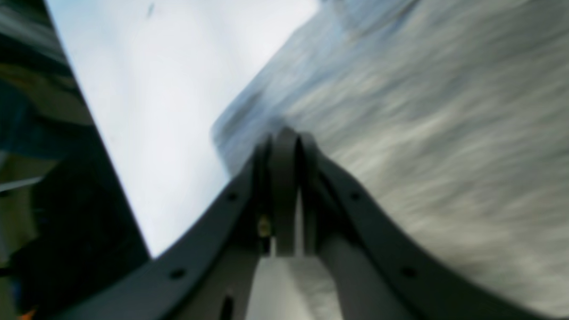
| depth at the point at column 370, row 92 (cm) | 18.7 |
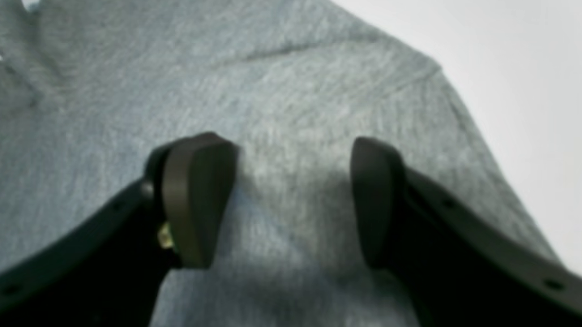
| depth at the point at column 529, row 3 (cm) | 13.8 |
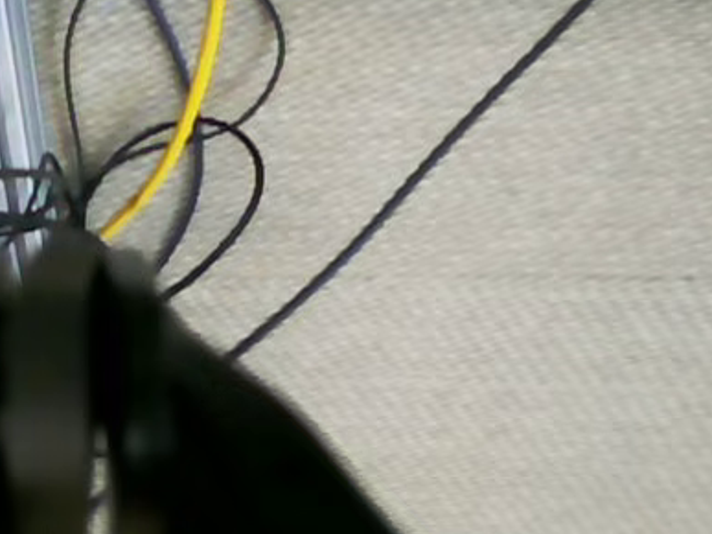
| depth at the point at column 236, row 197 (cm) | 67.7 |
